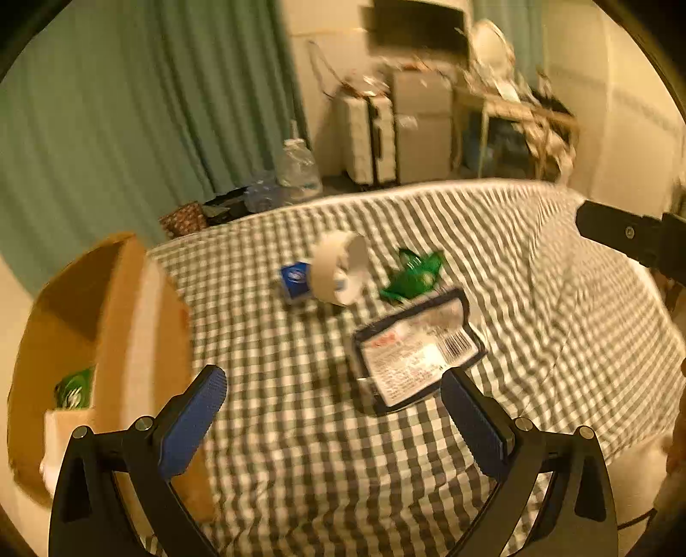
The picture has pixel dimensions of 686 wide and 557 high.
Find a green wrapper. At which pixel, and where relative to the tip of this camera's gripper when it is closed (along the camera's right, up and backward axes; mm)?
(414, 274), offset (86, 53, -139)

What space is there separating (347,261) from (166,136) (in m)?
1.767

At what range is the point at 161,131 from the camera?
118.0 centimetres

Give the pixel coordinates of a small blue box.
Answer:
(295,279)

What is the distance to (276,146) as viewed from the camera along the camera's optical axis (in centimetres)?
166.0

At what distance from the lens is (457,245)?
0.323 m

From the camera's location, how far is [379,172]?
4.916ft

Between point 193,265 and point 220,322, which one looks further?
point 193,265

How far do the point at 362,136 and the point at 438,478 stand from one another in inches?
60.98

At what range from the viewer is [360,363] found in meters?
0.212

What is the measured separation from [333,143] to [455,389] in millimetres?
1904

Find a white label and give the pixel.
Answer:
[418,354]

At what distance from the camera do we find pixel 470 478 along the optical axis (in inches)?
6.24

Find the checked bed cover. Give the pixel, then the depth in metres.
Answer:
[300,450], 0.202 metres

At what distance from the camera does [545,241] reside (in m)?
0.306

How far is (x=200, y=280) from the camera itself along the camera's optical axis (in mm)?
343

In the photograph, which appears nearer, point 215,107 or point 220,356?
point 220,356

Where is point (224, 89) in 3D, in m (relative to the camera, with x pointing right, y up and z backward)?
(-0.723, 1.361, -1.272)

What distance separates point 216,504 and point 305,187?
57.00 inches

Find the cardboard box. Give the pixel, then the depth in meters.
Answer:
(107,343), 0.145 meters

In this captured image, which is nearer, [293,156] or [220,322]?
[220,322]

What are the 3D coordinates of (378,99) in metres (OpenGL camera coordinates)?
(0.251, 1.055, -1.151)

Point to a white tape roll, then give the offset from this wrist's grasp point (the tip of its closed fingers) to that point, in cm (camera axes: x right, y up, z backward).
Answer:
(337, 268), offset (0.5, 5.8, -12.1)
